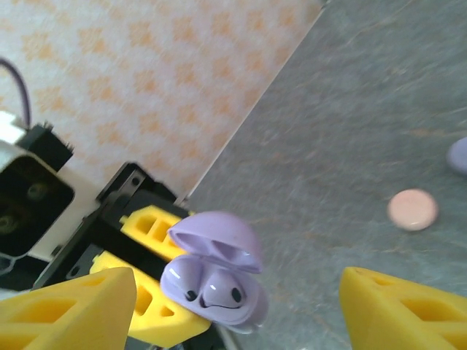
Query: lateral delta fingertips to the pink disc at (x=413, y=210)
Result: Right by 203 mm
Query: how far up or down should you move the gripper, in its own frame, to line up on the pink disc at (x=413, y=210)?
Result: Down by 109 mm
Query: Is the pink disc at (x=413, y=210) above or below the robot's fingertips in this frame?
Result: Above
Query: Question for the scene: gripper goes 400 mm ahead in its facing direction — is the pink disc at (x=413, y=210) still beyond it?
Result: No
